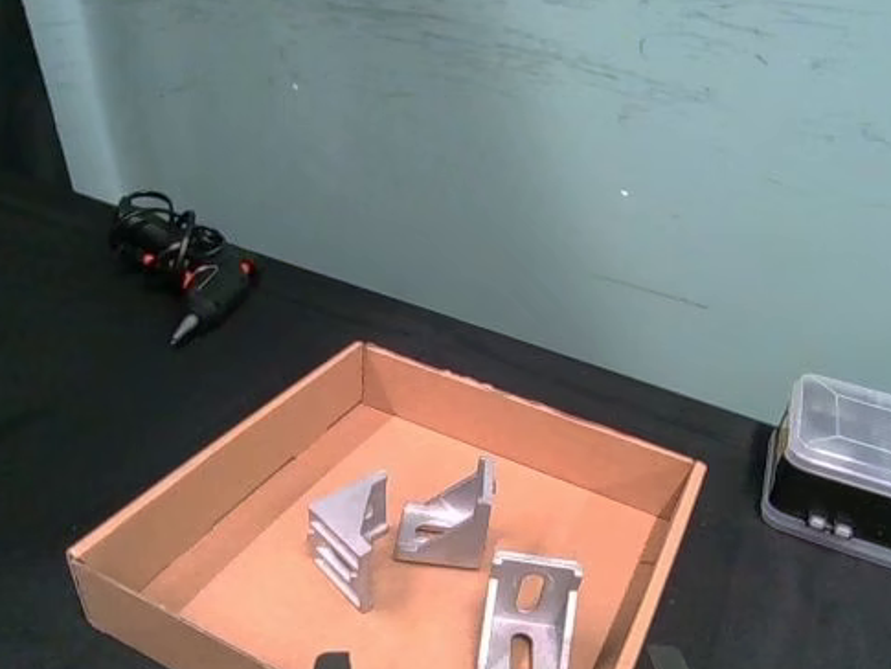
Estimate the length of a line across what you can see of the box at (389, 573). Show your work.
Real size ~ 20.1 cm
Edge pixels: (157, 484), (633, 666)
Apparent size = sqrt((633 - 157)**2 + (666 - 484)**2) = 510 px
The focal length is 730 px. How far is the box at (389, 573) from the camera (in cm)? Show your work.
Distance = focal length * real size / apparent size = 730 * 20.1 / 510 = 28.8 cm
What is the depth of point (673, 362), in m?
0.76
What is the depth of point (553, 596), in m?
0.29
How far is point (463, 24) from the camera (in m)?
0.70
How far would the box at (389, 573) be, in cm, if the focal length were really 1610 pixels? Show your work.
Distance = focal length * real size / apparent size = 1610 * 20.1 / 510 = 63.5 cm
